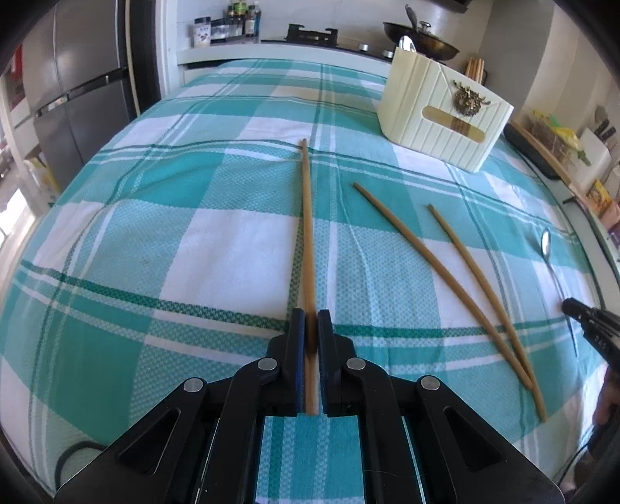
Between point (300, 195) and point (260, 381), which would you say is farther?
point (300, 195)

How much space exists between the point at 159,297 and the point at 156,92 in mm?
755

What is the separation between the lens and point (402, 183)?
0.704 feet

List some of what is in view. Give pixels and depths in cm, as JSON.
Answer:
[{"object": "cream ribbed utensil holder", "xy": [438, 128], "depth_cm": 23.3}, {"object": "wooden chopstick", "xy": [308, 232], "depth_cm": 16.1}, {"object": "checked teal-and-white cloth", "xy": [217, 248], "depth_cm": 14.5}]

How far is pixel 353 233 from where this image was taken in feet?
0.55

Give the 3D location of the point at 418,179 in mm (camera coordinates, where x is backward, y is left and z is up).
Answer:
(-226, -117, 82)

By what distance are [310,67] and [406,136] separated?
42.2 centimetres

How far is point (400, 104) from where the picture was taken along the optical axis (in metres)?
0.23

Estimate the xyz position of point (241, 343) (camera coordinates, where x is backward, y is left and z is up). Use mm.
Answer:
(-114, 34, -45)

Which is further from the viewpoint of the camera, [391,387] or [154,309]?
[154,309]

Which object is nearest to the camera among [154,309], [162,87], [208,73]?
[154,309]

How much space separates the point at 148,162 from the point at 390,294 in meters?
0.25

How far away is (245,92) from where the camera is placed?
1.051ft

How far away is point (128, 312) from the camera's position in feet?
0.36

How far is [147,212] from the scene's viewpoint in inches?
6.02

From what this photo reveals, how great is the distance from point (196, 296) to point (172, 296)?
1.6cm

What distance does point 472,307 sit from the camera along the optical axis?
0.14 meters

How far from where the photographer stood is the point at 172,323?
0.371 ft
